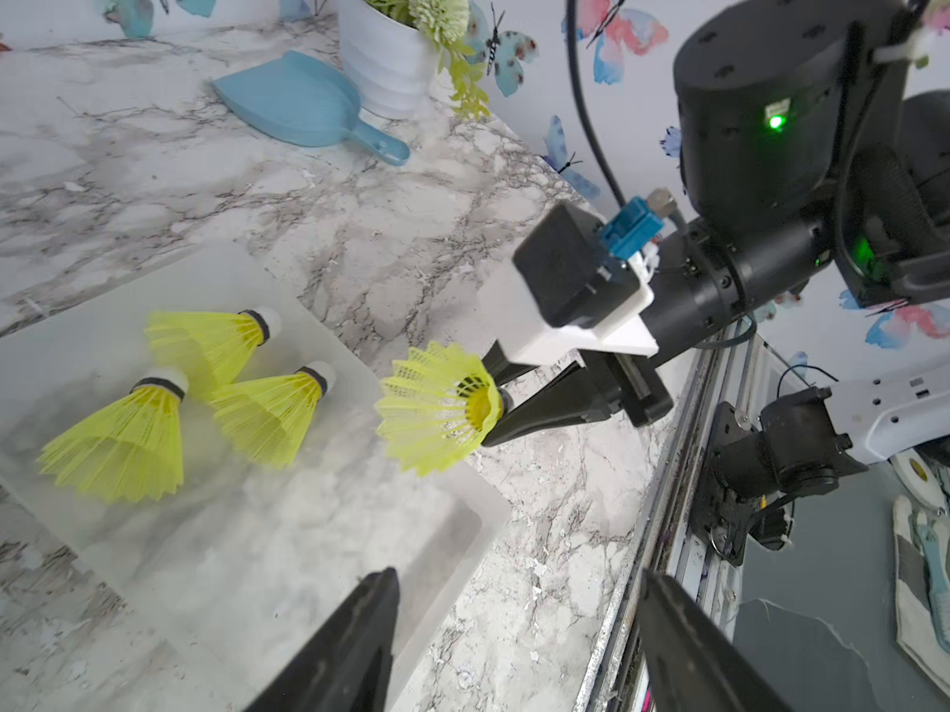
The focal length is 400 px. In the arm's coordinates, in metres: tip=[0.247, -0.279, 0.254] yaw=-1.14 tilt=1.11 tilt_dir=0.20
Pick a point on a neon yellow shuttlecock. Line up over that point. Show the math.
Neon yellow shuttlecock: pixel (116, 455)
Spot straight below the gripper: (372, 627)
Offset right in the picture ≈ -0.167 m
Offset up in the picture ≈ 0.078 m
Picture right, in the arm's axes = (cos(yaw), sin(yaw)) = (cos(-1.14), sin(-1.14)) = (0.418, -0.909)
Picture up, in the arm's axes = (-sin(yaw), cos(yaw)) = (0.909, 0.418)
Move = offset right × picture right + offset up × picture up = -0.167 × (0.418, -0.909) + 0.078 × (0.909, 0.418) = (0.001, 0.184) m
New position = tip + move = (0.247, -0.279) + (0.001, 0.184) = (0.248, -0.095) m
Distance to move = √(0.001² + 0.184²) = 0.184 m
Already lined up (within 0.02 m)? 0.184 ≥ 0.02, so no
